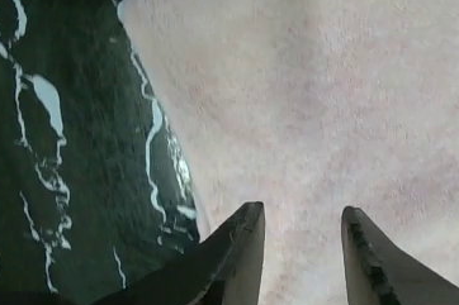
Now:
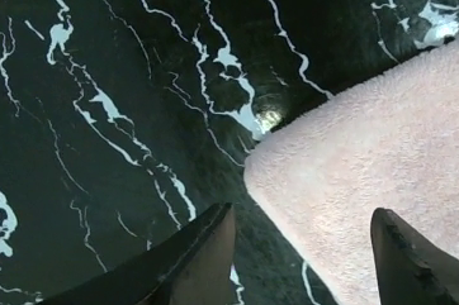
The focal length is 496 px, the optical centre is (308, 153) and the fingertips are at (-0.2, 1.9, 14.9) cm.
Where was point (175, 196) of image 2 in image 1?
out of view
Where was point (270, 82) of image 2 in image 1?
out of view
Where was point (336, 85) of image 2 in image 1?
out of view
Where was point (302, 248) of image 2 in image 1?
[173, 121]
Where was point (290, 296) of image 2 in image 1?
[124, 167]
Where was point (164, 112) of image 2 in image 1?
out of view
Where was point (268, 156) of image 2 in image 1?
out of view
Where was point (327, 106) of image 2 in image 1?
out of view
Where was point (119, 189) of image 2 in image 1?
out of view
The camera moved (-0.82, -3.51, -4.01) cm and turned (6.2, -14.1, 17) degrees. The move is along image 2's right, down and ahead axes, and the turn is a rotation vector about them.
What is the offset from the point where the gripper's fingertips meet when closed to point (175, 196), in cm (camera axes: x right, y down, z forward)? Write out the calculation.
Same point in image 1: out of view, so can't triangulate
Depth by eye ≈ 25.5 cm
Right of the camera = (x − centre x) × depth / focal length = (175 − 308) × 25.5 / 496 = -6.8 cm
Down from the camera = (y − centre y) × depth / focal length = (196 − 153) × 25.5 / 496 = 2.2 cm
From the fingertips = (right, down, depth) − fingertips = (-6.8, 2.2, 25.5) − (-0.2, 1.9, 14.9) = (-6.6, 0.3, 10.6) cm
Is that point where the fingertips would close? no
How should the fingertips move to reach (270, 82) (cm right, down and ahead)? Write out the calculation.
Same point in image 1: out of view, so can't triangulate
Depth by eye ≈ 23.3 cm
Right of the camera = (x − centre x) × depth / focal length = (270 − 308) × 23.3 / 496 = -1.8 cm
Down from the camera = (y − centre y) × depth / focal length = (82 − 153) × 23.3 / 496 = -3.3 cm
From the fingertips = (right, down, depth) − fingertips = (-1.8, -3.3, 23.3) − (-0.2, 1.9, 14.9) = (-1.6, -5.2, 8.4) cm
Is that point where the fingertips would close? no
